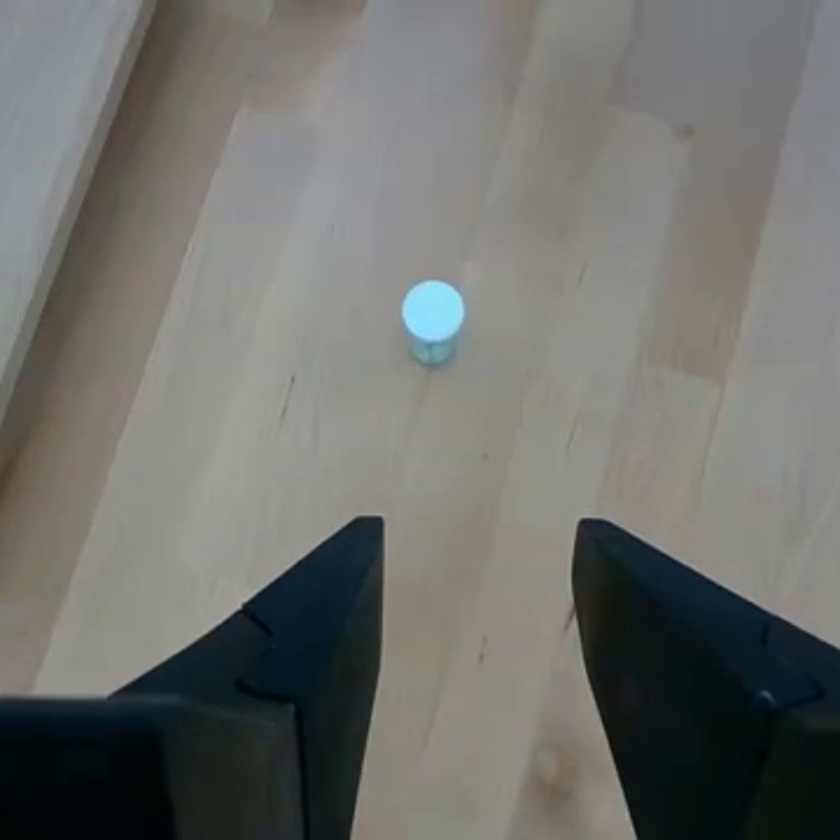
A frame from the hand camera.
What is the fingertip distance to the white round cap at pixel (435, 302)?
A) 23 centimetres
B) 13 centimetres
A
